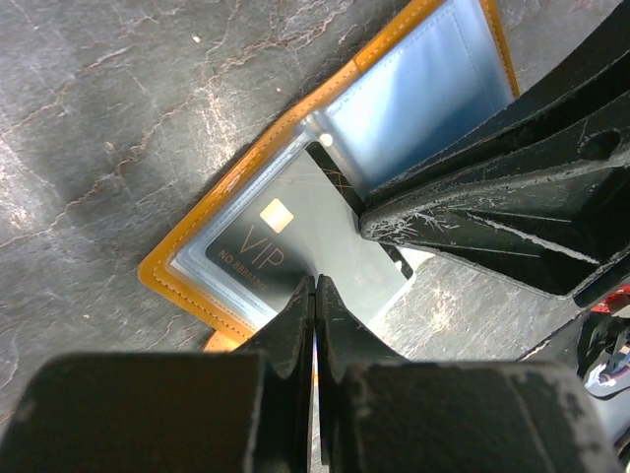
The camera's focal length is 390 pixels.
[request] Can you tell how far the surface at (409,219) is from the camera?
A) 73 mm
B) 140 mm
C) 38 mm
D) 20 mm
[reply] B
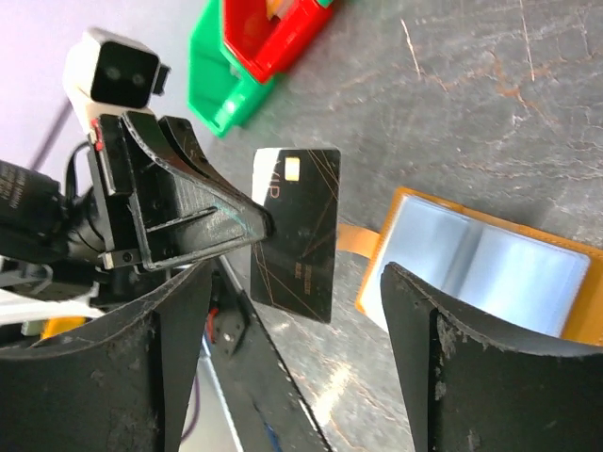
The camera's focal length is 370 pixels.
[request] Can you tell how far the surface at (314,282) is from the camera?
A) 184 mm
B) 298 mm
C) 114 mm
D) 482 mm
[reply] A
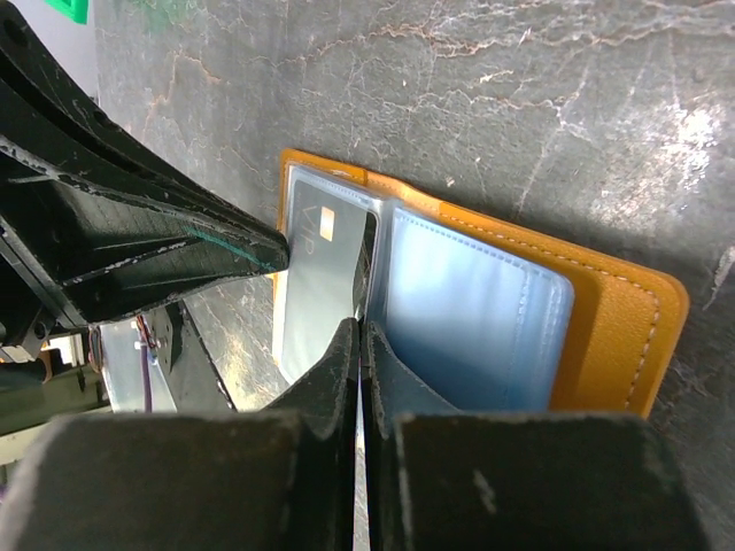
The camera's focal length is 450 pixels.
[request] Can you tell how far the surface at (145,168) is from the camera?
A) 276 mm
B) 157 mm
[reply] B
